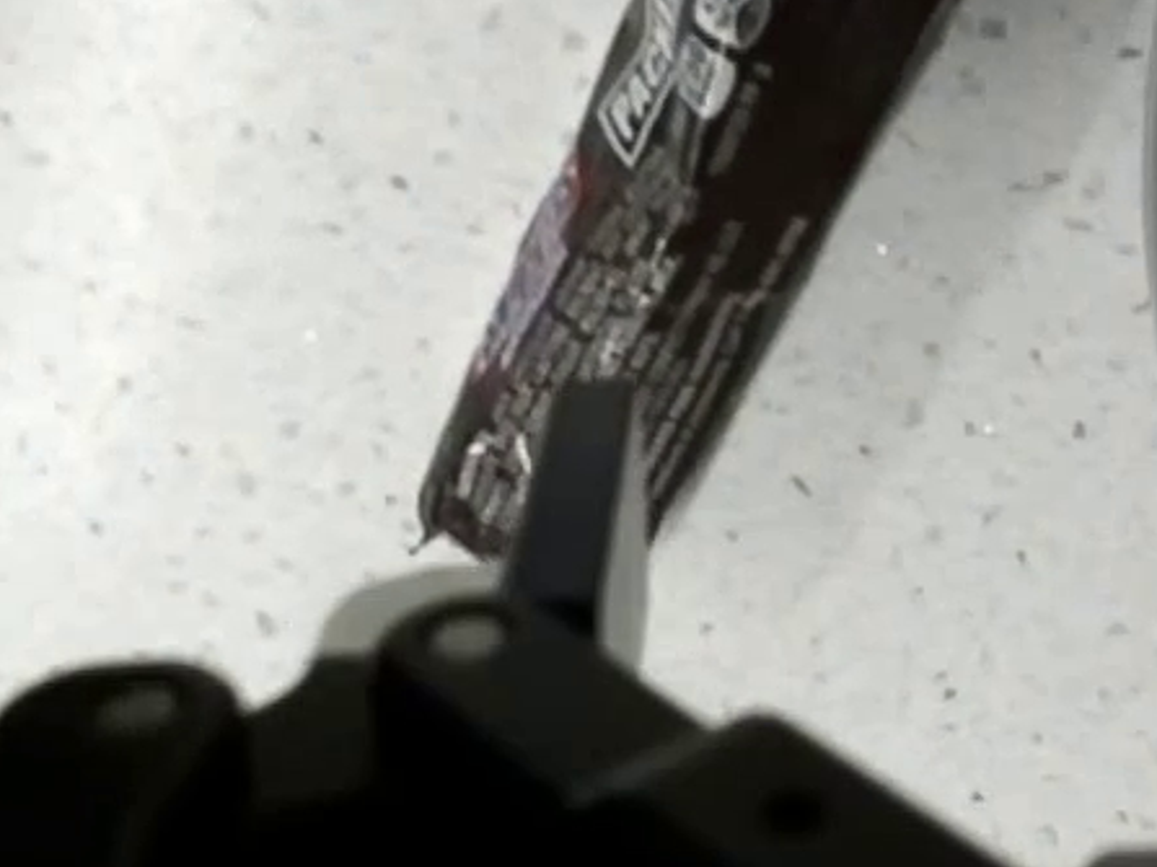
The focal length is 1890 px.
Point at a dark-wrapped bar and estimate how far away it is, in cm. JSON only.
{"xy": [764, 73], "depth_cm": 20.1}
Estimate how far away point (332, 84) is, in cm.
23.8
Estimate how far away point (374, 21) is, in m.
0.233
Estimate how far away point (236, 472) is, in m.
0.270
